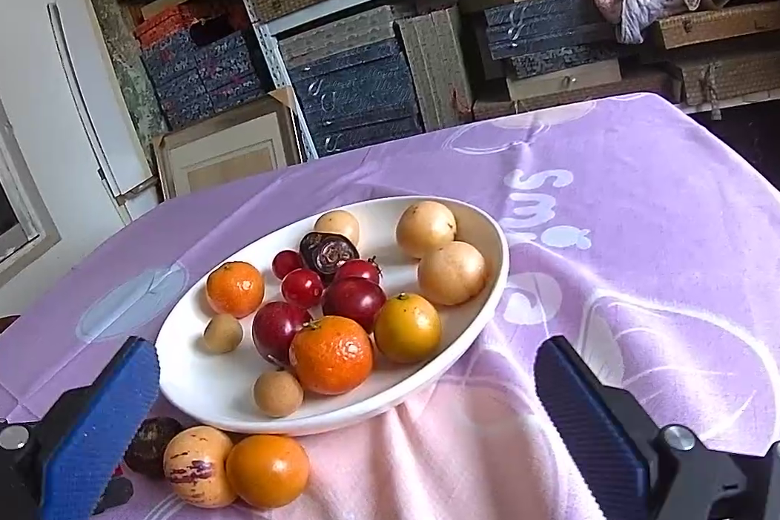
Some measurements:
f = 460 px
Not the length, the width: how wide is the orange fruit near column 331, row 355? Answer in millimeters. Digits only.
45

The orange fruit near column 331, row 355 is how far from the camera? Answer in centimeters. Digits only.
23.7

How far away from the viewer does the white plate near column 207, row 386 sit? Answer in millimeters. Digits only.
284

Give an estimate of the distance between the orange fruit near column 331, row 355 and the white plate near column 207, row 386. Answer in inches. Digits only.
4.2

